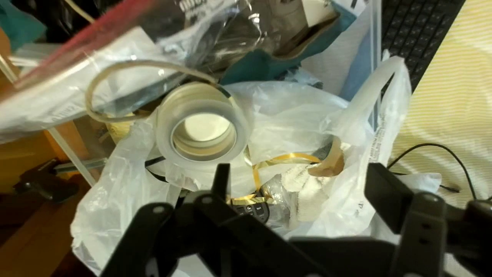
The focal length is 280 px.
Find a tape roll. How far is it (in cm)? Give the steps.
Pixel: (202, 124)
Edges: (197, 82), (206, 165)
Size in pixels = sqrt((206 - 197)^2 + (165 - 82)^2) = 83 px
Physical size: about 7.5 cm
Distance = focal length * physical size / size in pixels = 280 * 7.5 / 83 = 25.3 cm
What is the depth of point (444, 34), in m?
0.502
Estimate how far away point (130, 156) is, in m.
0.278
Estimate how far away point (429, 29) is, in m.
0.497
